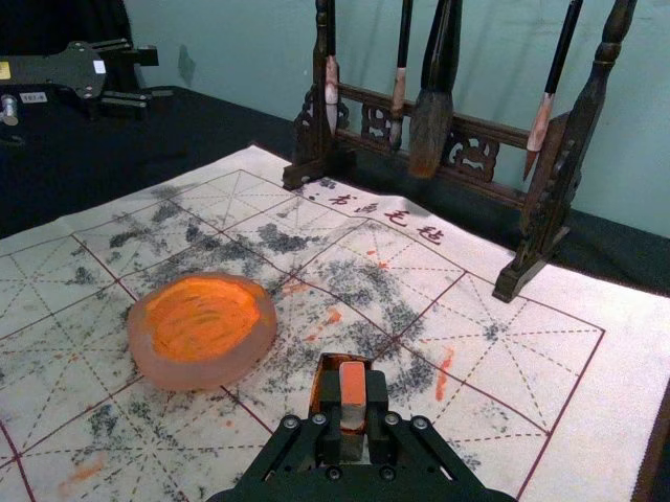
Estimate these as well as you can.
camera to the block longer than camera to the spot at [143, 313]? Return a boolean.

False

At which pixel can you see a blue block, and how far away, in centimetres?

Can't see any blue block

